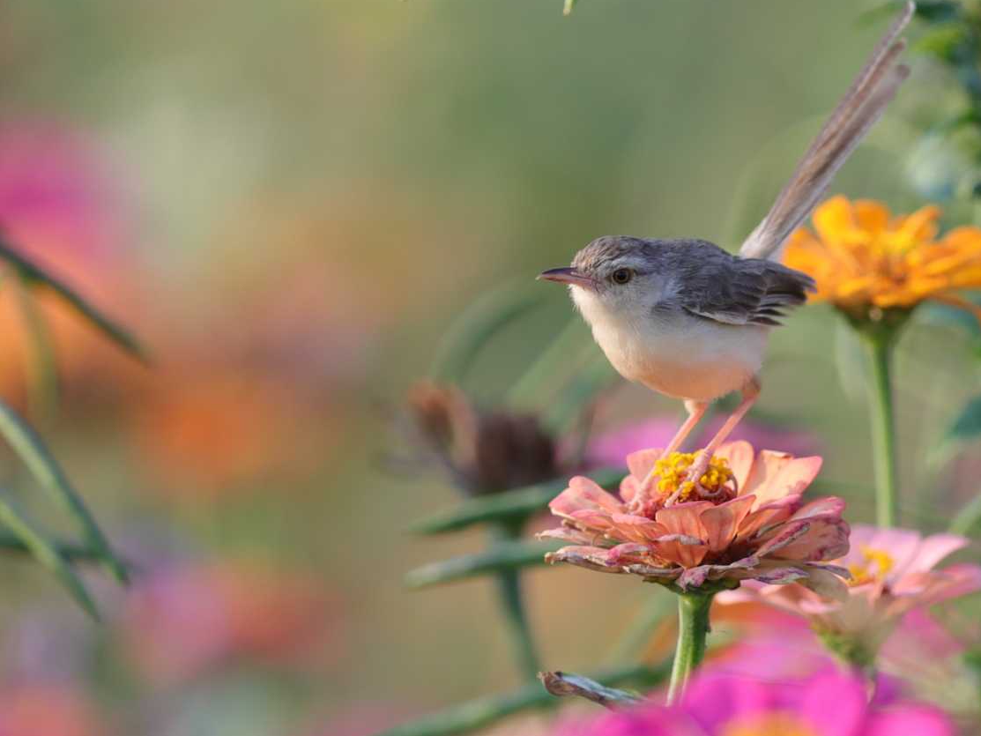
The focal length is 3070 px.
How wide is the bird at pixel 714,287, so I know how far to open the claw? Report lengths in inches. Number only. 1.7
